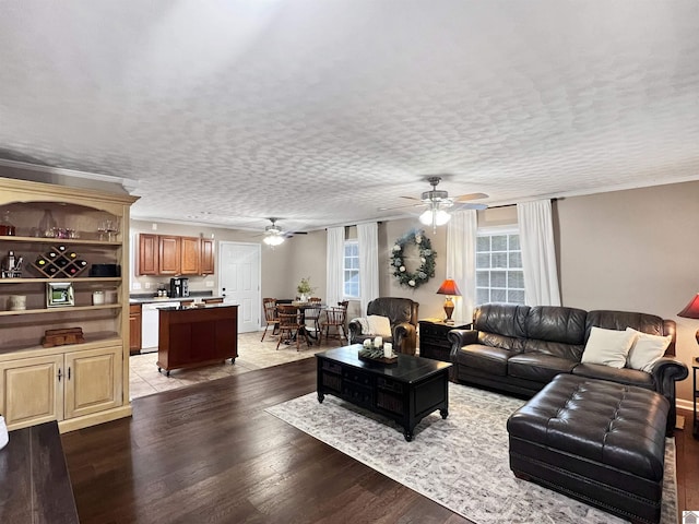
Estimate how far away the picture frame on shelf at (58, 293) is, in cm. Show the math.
Edge pixels: (45, 295), (74, 295)
Actual span ≈ 28.3 cm
Apparent span = 74 - 45 = 29 px
Focal length ≈ 360 px
Distance from the camera = focal length · actual span / apparent span = 360 · 28.3 / 29 = 351.3 cm
